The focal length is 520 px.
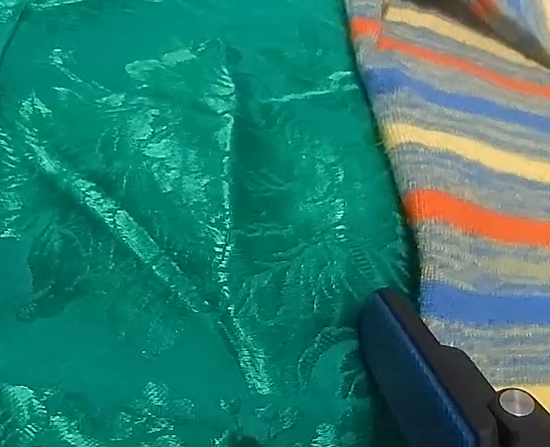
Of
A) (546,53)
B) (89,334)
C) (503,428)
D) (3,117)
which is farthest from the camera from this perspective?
(546,53)

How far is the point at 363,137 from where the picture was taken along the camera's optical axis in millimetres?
156

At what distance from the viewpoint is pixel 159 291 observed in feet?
0.357

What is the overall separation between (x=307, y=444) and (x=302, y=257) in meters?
0.044

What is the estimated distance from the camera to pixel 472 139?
162 millimetres

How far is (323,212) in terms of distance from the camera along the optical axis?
0.135 meters

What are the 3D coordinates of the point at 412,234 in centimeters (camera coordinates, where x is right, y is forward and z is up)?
(3.8, 13.9, -0.4)

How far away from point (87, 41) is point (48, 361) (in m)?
0.101

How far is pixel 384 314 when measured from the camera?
110mm

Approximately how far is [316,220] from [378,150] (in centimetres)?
3.6

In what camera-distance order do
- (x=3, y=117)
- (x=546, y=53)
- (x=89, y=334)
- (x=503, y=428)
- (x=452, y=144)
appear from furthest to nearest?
(x=546, y=53)
(x=452, y=144)
(x=3, y=117)
(x=89, y=334)
(x=503, y=428)

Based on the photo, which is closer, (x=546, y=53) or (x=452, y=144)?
(x=452, y=144)

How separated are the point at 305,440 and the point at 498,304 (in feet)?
0.201

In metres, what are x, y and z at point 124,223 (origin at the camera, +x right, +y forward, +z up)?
(-0.034, 0.116, 0.000)

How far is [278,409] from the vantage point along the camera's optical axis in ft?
0.342

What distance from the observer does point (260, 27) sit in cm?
17.6

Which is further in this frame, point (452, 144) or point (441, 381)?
point (452, 144)

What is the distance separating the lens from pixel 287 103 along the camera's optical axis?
15.5cm

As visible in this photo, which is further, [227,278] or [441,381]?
[227,278]

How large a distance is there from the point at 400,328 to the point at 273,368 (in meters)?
0.027

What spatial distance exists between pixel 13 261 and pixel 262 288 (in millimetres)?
55

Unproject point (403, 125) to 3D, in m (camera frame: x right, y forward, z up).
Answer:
(0.040, 0.156, 0.029)

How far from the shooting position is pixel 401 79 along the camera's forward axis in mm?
170
